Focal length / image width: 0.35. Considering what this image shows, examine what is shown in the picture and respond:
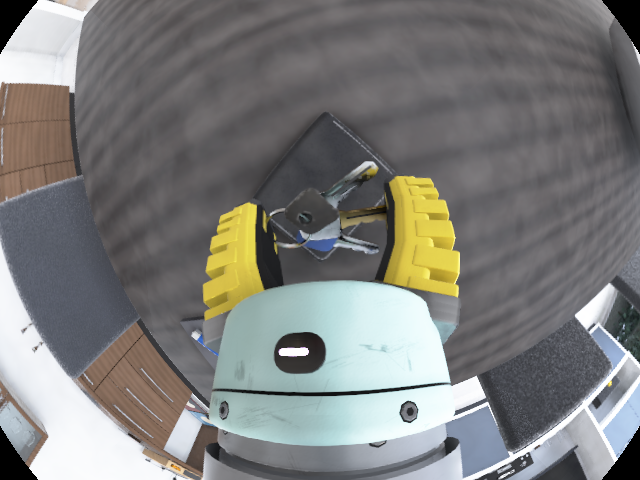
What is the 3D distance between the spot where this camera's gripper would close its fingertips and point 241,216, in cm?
4.4

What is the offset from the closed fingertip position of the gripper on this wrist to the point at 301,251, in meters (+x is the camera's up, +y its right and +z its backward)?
(-0.023, -0.023, -0.110)

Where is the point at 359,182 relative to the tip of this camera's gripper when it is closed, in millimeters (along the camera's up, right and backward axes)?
(15, 14, 21)

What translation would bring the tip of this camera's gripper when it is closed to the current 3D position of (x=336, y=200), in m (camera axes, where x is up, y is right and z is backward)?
(0.008, 0.004, 0.014)

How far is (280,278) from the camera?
10.7cm

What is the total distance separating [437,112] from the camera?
6.80 inches

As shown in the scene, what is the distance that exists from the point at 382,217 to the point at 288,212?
0.048 m

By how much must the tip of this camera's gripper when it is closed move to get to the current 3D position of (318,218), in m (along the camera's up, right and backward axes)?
(0.000, -0.004, 0.007)

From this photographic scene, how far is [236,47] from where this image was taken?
0.159 m

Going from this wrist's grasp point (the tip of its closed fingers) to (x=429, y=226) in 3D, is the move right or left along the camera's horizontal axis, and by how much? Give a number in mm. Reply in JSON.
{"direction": "right", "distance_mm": 36}

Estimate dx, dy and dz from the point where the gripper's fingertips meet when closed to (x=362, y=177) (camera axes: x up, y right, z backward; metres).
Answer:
(0.017, 0.015, 0.022)

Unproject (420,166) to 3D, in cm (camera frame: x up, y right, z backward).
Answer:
(7.1, 9.7, -19.2)

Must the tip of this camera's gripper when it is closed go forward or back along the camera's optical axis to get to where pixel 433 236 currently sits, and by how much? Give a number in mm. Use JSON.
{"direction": "back", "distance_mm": 46}

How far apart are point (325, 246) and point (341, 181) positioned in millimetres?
45

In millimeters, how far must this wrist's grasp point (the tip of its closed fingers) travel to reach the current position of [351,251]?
113

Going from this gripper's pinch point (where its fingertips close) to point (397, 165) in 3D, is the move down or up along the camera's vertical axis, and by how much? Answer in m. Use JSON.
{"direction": "up", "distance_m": 0.059}

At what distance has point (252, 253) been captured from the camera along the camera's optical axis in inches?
3.44

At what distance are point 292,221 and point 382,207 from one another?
0.046 metres

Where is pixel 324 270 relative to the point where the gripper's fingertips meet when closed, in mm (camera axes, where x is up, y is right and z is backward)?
(-43, 1, -116)

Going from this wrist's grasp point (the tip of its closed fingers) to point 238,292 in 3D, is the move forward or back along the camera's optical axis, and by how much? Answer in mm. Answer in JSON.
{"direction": "back", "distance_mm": 46}
